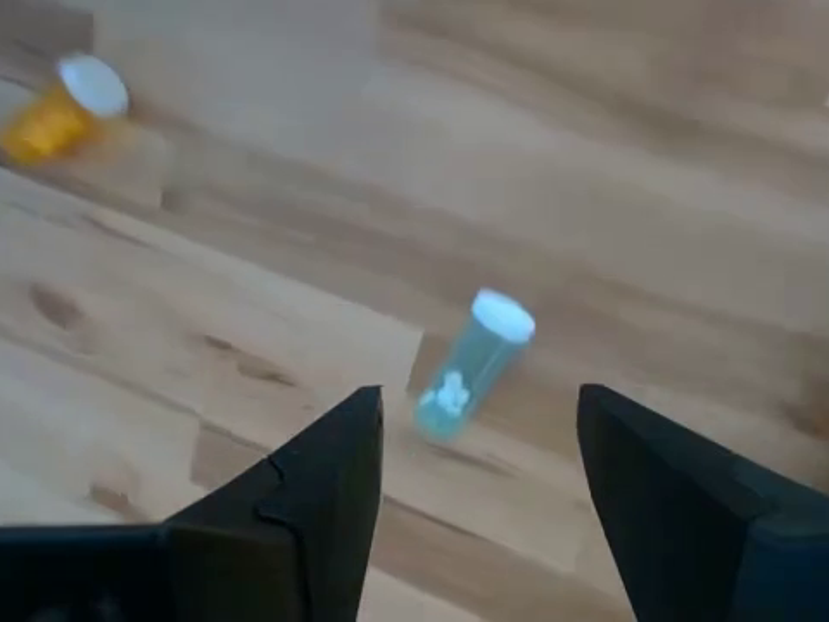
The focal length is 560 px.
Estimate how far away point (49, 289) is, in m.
0.308
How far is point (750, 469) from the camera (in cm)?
7.0
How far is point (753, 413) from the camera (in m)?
0.230
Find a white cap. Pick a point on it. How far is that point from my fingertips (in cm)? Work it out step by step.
Where the fingertips would meet: at (489, 405), depth ~ 10.9 cm
White cap: at (499, 311), depth ~ 24.6 cm
Forward = object depth - fingertip depth = 24.6 - 10.9 = 13.7 cm
Right of the fingertips ~ 1.8 cm
Down from the fingertips ~ -1.8 cm
Total distance = sqrt(forward**2 + right**2 + down**2) = sqrt(13.7**2 + 1.8**2 + (-1.8)**2) = 13.9 cm
